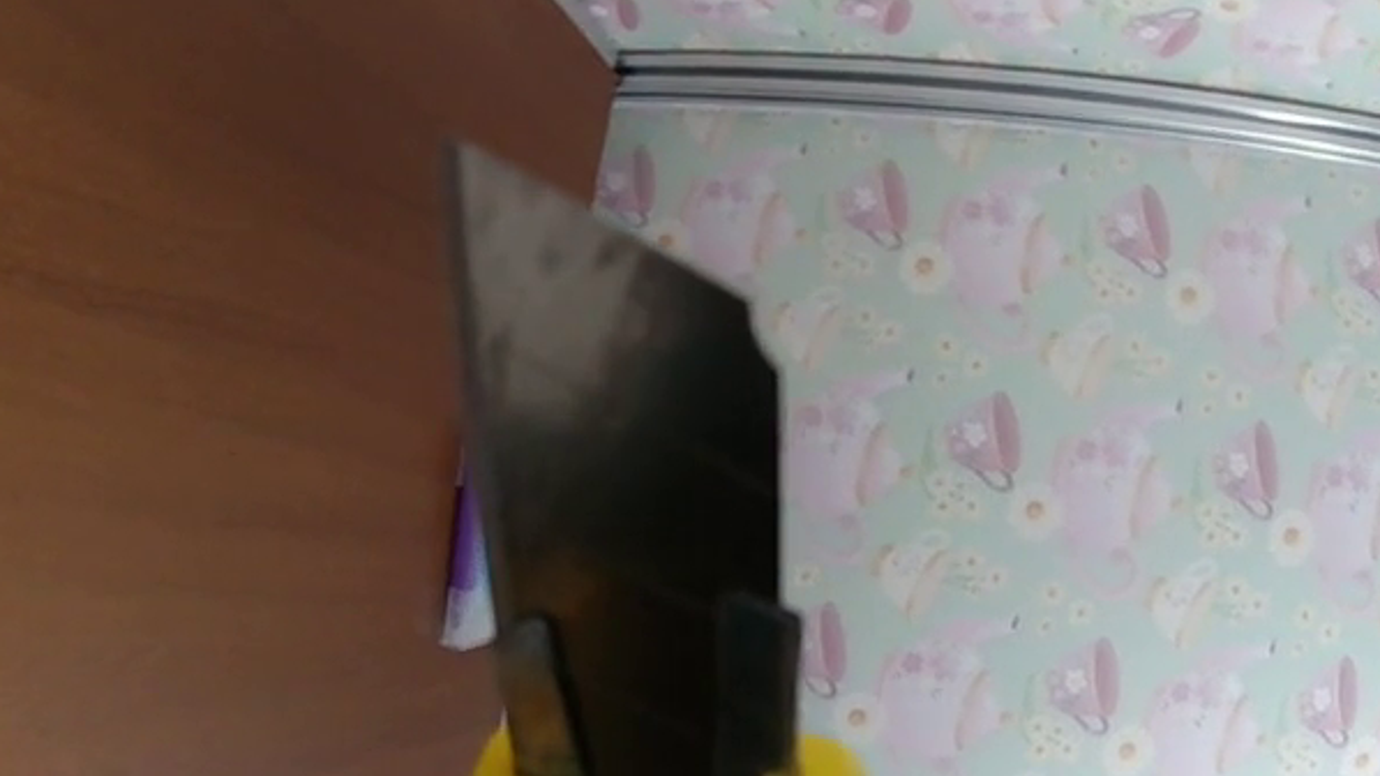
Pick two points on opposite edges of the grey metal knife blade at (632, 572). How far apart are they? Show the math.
Actual span: about 2.0 cm
Opposite edges: (493, 584), (778, 560)
Span in the image = sqrt((778 - 493)^2 + (584 - 560)^2) = 286 px
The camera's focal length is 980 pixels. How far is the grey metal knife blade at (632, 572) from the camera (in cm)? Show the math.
Distance from the camera = focal length * actual span / span in the image = 980 * 2.0 / 286 = 6.9 cm
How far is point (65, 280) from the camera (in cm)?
28.8
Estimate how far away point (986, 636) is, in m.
0.63
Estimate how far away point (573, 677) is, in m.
0.07
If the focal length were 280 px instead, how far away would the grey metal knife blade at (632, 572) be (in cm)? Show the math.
Distance from the camera = focal length * actual span / span in the image = 280 * 2.0 / 286 = 2.0 cm
